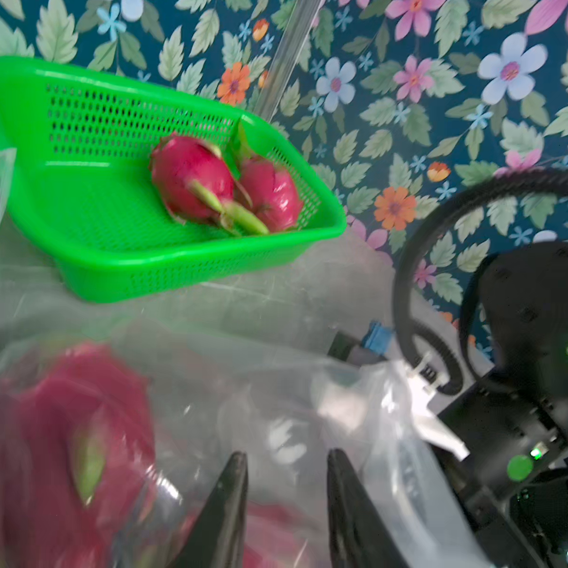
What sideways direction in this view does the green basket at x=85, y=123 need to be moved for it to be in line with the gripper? right
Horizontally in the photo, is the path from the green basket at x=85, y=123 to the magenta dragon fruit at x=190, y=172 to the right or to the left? right
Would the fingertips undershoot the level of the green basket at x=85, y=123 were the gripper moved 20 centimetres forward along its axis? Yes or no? yes
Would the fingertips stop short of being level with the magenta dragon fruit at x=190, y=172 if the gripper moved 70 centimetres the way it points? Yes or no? no
